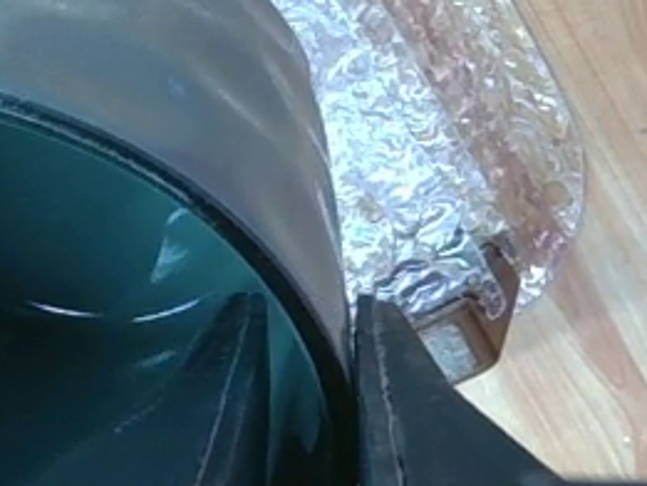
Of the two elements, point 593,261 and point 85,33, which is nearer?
point 85,33

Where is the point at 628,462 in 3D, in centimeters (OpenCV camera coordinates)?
(10.5, 7.5, 37.3)

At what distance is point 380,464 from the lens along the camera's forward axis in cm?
8.7

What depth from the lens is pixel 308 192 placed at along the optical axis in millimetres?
130

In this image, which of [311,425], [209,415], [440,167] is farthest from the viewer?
[440,167]

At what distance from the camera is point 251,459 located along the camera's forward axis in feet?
0.36

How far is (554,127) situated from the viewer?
1.141 ft

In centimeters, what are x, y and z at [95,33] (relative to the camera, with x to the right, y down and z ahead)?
(-2.6, -2.4, 11.8)

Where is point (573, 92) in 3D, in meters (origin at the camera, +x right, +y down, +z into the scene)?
(0.081, -0.049, 0.345)

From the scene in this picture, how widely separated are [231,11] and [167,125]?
48mm

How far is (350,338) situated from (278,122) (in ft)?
0.10

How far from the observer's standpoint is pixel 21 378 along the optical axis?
0.18m

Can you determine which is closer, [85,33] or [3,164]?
[85,33]

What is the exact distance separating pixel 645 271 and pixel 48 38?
0.914ft

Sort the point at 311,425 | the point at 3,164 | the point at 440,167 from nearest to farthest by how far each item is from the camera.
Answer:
the point at 311,425 → the point at 3,164 → the point at 440,167

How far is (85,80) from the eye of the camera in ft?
0.35

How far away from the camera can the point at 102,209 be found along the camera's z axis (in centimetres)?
17.4

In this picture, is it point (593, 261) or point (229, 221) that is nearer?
point (229, 221)

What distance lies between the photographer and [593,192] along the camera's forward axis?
351 mm

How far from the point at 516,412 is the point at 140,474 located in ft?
1.01

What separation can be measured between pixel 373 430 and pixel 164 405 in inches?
0.81

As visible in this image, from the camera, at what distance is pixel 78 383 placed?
0.18 metres
